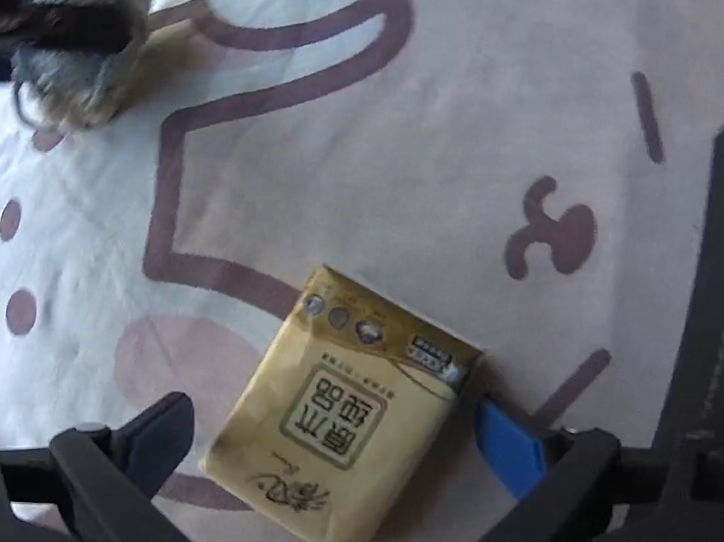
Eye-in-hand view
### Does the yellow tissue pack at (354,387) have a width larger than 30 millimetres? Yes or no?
yes

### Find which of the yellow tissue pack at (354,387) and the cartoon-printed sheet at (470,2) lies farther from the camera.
cartoon-printed sheet

